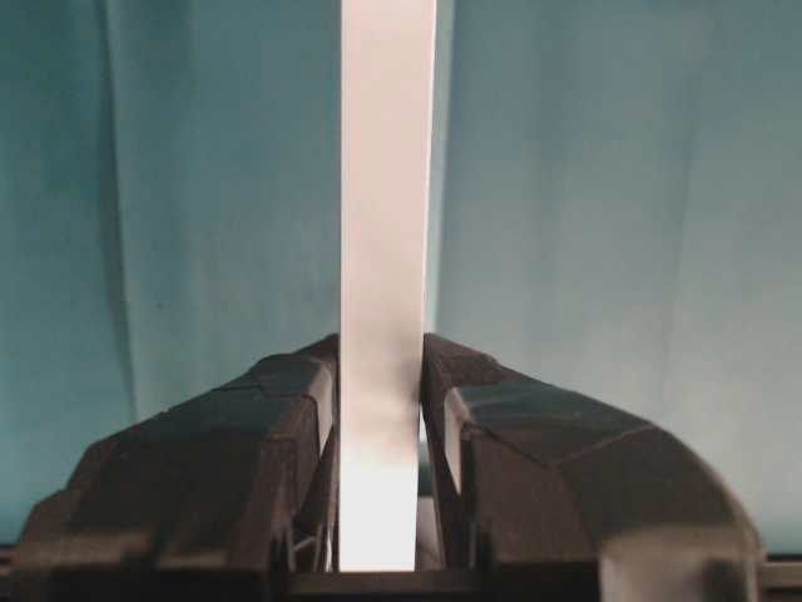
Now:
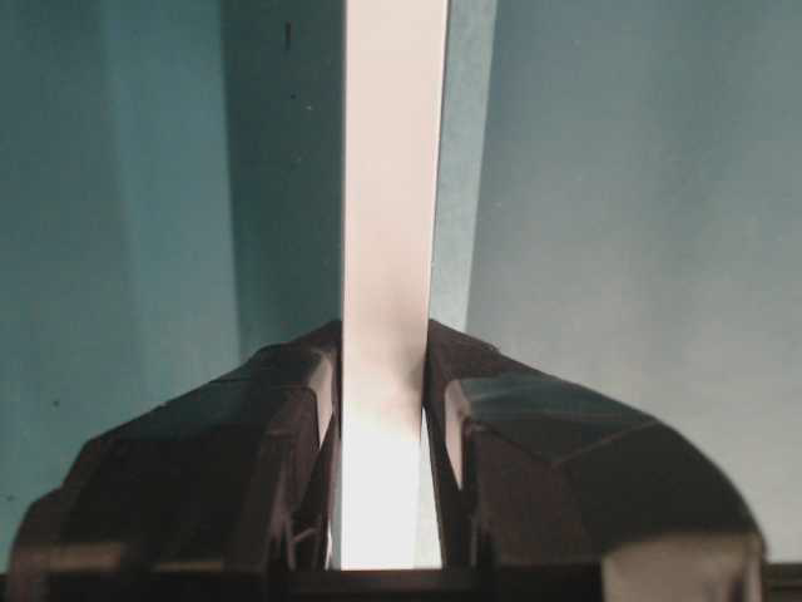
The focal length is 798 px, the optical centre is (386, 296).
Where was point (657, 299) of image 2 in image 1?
[543, 213]
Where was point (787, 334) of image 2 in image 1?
[609, 230]
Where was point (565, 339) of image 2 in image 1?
[499, 235]
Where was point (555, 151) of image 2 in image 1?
[489, 139]
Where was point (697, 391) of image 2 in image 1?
[567, 263]
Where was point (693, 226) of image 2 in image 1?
[557, 175]
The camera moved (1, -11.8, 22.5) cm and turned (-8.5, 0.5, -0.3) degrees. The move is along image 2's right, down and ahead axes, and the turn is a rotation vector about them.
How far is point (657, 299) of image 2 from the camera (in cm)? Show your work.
Same point in image 1: (543, 213)
Lens distortion: small
With the camera's turn undone = (543, 213) rotated by (8.5, -0.5, 0.3) degrees = (541, 92)
Parallax in y = 92 - 299 = -207 px
Pixels from centre = 92 - 296 = -204 px
Depth = (focal length * move down - pixels from centre * move ahead) / parallax = (798 * (-11.8) - (-204) * 22.5) / (-207) = (-9416.4 - (-4590)) / (-207) = -4826.4 / (-207) = 23.3 cm
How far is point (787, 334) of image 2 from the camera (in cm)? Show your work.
Same point in image 1: (609, 230)
Lens distortion: small
With the camera's turn undone = (609, 230) rotated by (8.5, -0.5, 0.3) degrees = (607, 110)
Parallax in y = 110 - 334 = -224 px
Pixels from centre = 110 - 296 = -186 px
Depth = (focal length * move down - pixels from centre * move ahead) / parallax = (798 * (-11.8) - (-186) * 22.5) / (-224) = (-9416.4 - (-4185)) / (-224) = -5231.4 / (-224) = 23.4 cm
